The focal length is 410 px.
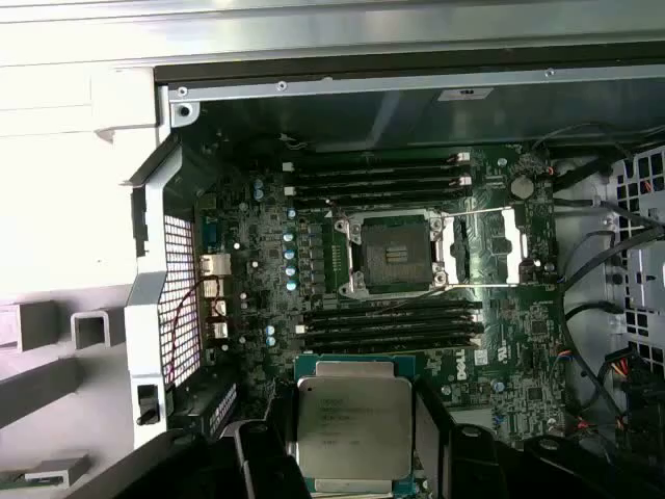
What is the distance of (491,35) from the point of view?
37.7cm

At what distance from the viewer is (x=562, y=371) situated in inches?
14.12

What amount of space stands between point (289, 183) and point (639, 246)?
26.0 cm

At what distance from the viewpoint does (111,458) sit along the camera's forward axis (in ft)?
1.170

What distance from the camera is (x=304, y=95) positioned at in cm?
20.7

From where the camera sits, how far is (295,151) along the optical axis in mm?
348

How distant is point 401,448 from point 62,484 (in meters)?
0.339

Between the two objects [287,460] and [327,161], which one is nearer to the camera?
[287,460]

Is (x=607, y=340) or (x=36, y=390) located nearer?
(x=36, y=390)

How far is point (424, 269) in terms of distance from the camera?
0.352m

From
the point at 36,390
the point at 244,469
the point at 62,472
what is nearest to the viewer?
the point at 244,469

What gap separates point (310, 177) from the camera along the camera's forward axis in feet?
1.153

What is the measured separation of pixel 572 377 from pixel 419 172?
0.762 ft

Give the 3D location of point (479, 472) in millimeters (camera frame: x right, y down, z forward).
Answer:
(33, 47, 89)

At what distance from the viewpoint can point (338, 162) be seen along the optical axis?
0.354m

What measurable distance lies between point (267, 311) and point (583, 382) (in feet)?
0.956

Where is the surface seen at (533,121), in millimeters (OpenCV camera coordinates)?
(151, -101, 303)

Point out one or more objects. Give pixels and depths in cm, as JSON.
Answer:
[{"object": "chip", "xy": [353, 426], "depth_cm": 14.9}]
